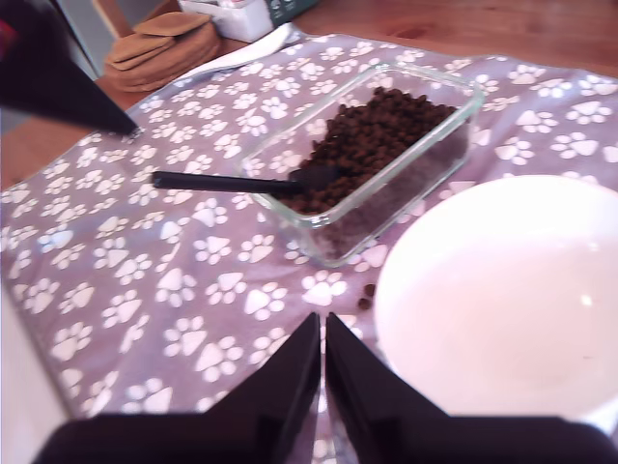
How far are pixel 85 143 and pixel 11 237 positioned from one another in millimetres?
168

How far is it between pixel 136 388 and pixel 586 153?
377mm

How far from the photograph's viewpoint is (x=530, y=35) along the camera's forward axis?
49.4 centimetres

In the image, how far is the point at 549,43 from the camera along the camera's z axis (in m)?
0.471

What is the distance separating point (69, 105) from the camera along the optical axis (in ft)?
0.773

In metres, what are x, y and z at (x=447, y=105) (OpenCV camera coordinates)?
(0.109, -0.106, 0.362)

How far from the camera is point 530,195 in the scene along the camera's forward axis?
0.750 ft

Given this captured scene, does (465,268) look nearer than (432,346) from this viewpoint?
No

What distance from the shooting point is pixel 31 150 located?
0.615 metres

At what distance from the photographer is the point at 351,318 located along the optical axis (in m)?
0.295

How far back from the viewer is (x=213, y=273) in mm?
358

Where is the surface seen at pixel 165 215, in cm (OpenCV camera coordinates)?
(-14.8, -1.9, 43.1)

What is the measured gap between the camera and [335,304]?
12.06 inches

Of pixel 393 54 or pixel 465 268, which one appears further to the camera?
pixel 393 54

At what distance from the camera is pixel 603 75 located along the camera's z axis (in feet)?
1.342

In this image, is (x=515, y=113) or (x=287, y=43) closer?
(x=515, y=113)

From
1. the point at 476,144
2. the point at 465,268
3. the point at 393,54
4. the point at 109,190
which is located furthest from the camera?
the point at 393,54

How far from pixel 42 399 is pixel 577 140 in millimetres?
456

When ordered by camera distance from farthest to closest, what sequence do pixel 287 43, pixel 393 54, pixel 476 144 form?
1. pixel 287 43
2. pixel 393 54
3. pixel 476 144

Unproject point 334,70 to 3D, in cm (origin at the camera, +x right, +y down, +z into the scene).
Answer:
(2.4, -20.6, 54.9)

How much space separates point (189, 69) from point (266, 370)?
0.668 metres

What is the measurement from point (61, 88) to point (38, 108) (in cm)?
1.6

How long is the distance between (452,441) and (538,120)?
398 mm
